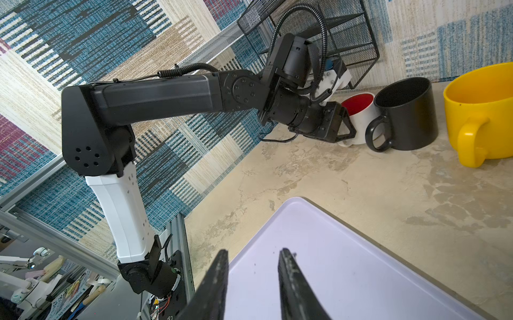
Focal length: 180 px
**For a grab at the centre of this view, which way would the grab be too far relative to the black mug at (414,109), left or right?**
left

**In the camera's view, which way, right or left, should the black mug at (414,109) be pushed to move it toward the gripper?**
left

